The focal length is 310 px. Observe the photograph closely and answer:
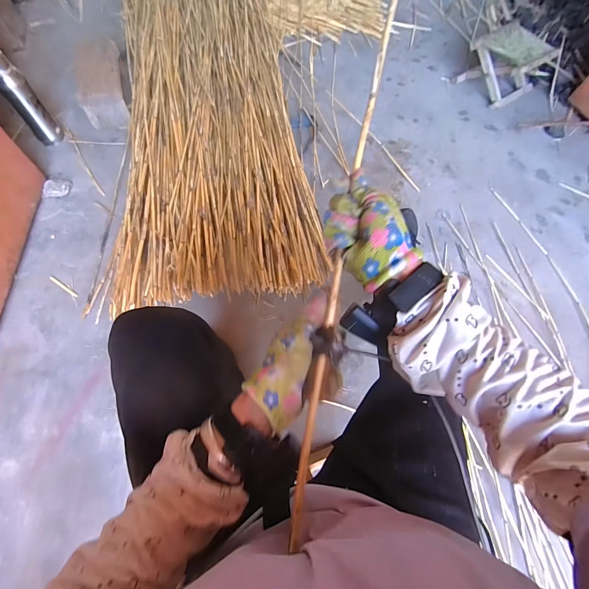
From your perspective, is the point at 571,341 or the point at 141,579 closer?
the point at 141,579

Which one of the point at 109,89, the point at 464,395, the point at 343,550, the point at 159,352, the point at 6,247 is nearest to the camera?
the point at 343,550

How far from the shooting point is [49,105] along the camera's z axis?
1191 millimetres

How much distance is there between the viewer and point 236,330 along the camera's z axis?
88.0cm

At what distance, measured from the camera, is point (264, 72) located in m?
1.163

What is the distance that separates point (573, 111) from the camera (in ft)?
4.498

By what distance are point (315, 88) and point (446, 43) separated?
782 millimetres

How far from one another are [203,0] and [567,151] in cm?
156.4

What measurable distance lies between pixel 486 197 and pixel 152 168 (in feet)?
3.689

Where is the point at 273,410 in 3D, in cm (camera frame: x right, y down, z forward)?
(-2.0, 10.8, 28.0)

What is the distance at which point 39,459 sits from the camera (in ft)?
2.263

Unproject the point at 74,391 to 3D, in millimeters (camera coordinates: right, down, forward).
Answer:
(-567, 248, 751)

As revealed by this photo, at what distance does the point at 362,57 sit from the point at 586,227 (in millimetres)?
1155

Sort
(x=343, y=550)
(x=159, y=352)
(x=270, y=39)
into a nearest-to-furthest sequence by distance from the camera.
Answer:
(x=343, y=550)
(x=159, y=352)
(x=270, y=39)

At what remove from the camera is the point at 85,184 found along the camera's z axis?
3.289 ft

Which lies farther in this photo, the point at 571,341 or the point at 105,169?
the point at 105,169

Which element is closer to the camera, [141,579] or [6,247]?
[141,579]

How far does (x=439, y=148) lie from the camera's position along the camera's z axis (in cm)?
121.0

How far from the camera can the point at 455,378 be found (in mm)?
284

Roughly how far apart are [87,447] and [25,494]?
0.146 meters

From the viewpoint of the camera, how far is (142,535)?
0.236 m

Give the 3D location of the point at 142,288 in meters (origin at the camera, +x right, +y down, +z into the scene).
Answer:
(-0.408, -0.016, 0.797)

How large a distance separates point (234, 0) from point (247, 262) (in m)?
1.203
